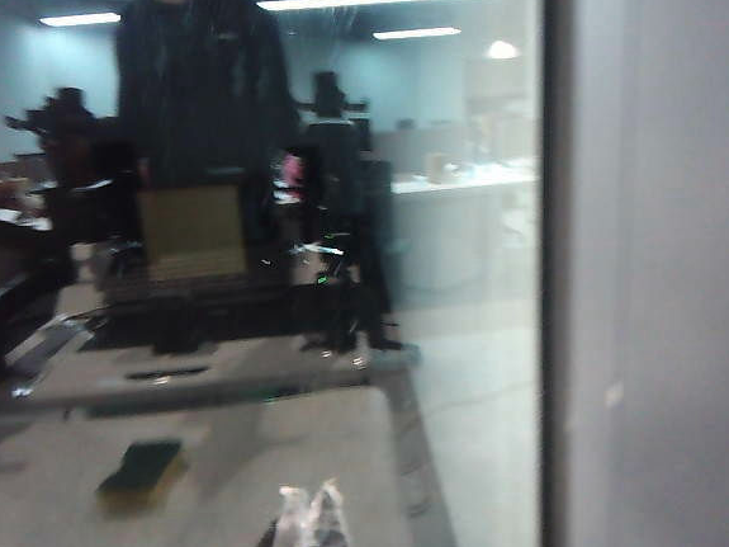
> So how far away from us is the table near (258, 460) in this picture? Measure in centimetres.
approximately 77.1 centimetres
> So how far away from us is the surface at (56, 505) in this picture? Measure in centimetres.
approximately 70.8 centimetres
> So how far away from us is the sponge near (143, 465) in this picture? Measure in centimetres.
approximately 75.9 centimetres
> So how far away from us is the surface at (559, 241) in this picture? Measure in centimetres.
approximately 39.8 centimetres
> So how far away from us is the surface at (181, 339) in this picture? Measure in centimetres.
approximately 109.0 centimetres
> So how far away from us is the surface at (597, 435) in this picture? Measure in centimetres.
approximately 42.8 centimetres
